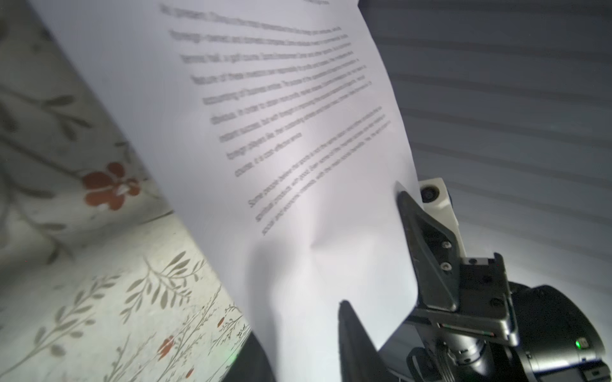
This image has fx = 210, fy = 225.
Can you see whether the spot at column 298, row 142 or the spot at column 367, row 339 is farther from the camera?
That's the spot at column 298, row 142.
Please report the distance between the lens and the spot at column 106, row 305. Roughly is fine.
Its depth is about 0.09m.
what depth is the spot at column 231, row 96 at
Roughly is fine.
Somewhere near 0.08m.
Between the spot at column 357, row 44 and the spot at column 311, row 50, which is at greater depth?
The spot at column 357, row 44, by depth.
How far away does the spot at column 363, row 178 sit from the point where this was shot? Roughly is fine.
Its depth is about 0.14m.
